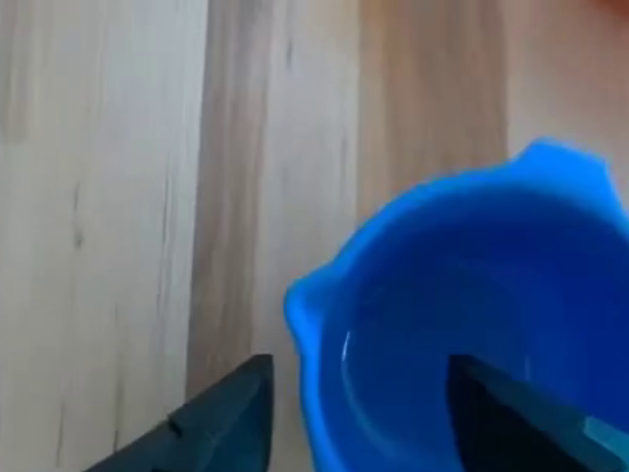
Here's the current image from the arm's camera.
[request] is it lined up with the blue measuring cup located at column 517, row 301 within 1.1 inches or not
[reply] no
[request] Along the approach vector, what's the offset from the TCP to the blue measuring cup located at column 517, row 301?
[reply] Close to 2.6 centimetres.
